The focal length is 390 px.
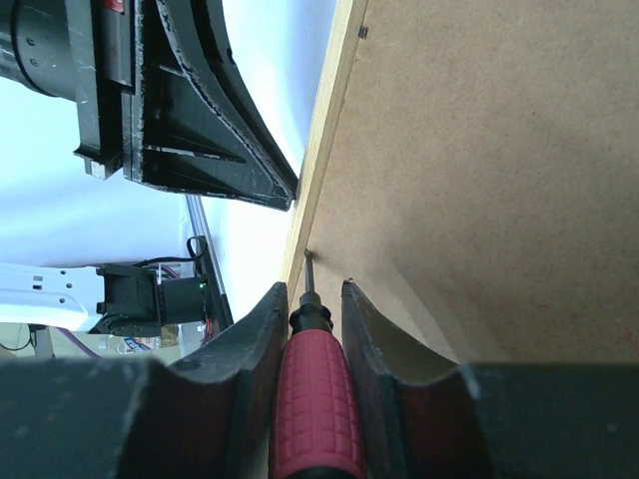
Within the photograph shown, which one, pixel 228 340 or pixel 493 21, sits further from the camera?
pixel 493 21

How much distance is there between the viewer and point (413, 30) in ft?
0.486

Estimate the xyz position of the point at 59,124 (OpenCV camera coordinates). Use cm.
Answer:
(-43.1, -19.1, 63.8)

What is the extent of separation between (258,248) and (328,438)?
0.276m

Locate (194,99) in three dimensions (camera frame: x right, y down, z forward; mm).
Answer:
(-60, -68, 187)

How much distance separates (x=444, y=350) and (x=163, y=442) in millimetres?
125

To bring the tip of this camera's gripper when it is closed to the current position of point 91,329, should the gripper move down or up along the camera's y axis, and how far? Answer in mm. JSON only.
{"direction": "down", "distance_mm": 90}

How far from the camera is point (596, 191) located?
9.4 cm

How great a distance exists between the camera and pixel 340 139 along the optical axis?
20.3cm

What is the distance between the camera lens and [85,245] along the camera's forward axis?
81.1 cm

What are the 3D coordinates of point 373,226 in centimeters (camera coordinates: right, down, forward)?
(2.5, -0.6, 18.0)

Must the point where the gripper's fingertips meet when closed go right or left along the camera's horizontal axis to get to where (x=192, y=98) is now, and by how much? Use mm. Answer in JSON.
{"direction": "left", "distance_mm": 60}

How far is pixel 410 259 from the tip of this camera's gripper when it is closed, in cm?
4.1

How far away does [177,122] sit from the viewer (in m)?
0.197

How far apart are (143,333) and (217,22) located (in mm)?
420

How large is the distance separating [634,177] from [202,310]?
0.504 meters

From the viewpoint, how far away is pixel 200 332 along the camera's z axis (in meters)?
0.603

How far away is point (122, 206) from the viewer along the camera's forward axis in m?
0.789

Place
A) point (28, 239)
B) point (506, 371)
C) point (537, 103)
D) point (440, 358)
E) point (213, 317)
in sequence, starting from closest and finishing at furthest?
point (506, 371), point (440, 358), point (537, 103), point (213, 317), point (28, 239)

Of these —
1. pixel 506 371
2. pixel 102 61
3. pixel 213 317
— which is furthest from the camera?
pixel 213 317

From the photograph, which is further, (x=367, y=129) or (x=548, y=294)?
(x=367, y=129)

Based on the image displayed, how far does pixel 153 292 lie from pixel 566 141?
494mm

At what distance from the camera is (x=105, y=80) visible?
0.558 feet

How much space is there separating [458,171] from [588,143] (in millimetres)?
42

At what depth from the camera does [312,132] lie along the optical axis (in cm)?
21.8

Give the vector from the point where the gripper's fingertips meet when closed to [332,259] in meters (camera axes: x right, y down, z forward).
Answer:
(0.009, -0.006, 0.069)

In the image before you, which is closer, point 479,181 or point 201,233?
point 479,181
